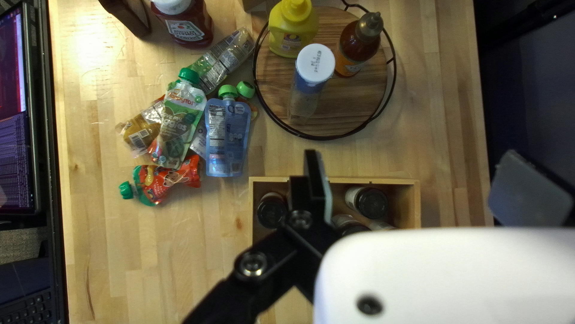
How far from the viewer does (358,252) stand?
0.086 meters

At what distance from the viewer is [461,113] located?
57.3 centimetres

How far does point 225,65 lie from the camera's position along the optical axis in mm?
527

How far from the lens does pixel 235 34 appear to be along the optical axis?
527 mm

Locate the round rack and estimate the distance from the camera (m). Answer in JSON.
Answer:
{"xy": [383, 105], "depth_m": 0.554}

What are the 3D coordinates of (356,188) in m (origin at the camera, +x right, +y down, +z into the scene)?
(0.116, 0.049, 0.487)

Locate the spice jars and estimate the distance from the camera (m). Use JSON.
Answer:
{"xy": [367, 202], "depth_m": 0.448}

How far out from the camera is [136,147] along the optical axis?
0.526 m

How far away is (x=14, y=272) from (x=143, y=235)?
1.463 feet

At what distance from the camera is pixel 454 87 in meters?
0.574

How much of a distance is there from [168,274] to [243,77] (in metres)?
0.370

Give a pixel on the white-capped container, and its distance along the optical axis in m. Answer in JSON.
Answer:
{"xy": [313, 69], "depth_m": 0.332}

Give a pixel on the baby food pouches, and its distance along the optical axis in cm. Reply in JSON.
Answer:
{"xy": [226, 141], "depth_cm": 52.0}

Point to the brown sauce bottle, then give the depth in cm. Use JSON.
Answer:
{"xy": [359, 43], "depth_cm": 41.6}

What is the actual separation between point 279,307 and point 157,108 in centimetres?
41.0

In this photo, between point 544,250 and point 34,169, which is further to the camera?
point 34,169

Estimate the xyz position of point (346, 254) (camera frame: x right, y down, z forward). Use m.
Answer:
(0.018, 0.027, 0.086)

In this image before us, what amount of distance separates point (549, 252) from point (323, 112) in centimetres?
47.0

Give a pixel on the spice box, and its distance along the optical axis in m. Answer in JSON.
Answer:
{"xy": [414, 203], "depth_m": 0.461}

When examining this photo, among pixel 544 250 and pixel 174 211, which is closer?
pixel 544 250

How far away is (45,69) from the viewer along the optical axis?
547mm

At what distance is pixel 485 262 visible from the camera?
0.078m

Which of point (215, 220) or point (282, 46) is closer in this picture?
point (282, 46)
